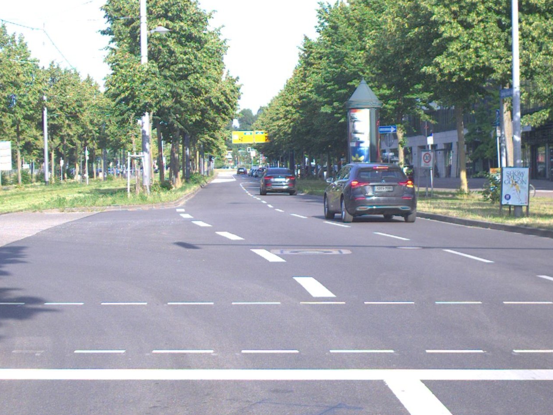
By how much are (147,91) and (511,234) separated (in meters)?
27.1

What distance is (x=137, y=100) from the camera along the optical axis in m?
56.2

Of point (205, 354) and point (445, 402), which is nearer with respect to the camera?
point (445, 402)

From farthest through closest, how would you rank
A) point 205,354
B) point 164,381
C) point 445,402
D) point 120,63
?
1. point 120,63
2. point 205,354
3. point 164,381
4. point 445,402

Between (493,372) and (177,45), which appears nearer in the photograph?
(493,372)

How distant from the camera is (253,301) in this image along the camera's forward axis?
639 inches

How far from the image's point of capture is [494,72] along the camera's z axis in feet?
147

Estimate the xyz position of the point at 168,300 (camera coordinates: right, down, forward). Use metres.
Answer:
(-1.18, 1.01, 16.48)

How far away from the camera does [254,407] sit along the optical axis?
9377 mm

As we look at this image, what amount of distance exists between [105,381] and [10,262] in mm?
11748

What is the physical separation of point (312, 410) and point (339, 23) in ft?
220

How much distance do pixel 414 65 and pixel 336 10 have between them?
21.4 m

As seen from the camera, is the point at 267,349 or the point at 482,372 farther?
the point at 267,349

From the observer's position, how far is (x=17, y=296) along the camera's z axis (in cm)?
1689

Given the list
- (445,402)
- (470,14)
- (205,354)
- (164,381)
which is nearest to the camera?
(445,402)

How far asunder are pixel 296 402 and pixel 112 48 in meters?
56.0

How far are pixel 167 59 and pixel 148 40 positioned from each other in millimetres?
1213

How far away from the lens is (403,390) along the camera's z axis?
10.0 meters

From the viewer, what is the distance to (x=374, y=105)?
231ft

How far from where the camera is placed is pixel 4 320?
567 inches

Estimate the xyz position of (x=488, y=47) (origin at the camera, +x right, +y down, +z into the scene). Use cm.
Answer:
(622, -465, 4434)

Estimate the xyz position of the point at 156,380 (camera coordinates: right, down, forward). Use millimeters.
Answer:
(-830, 1198, 10493)

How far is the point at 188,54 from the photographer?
2541 inches
